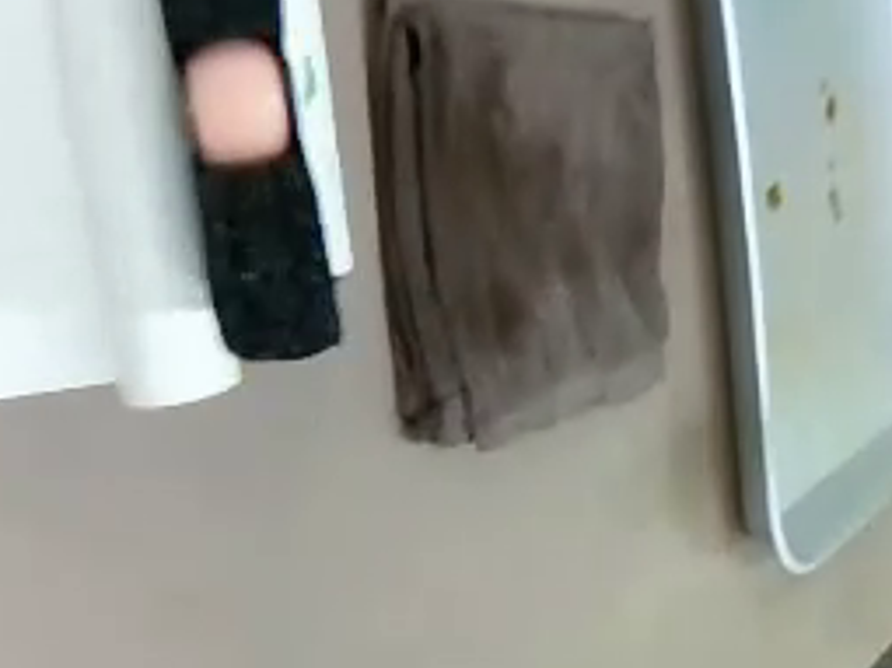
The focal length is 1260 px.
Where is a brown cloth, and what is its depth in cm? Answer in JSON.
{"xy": [515, 113], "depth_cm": 46.0}
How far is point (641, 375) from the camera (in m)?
0.55
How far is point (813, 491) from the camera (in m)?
0.72
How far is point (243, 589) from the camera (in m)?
0.39
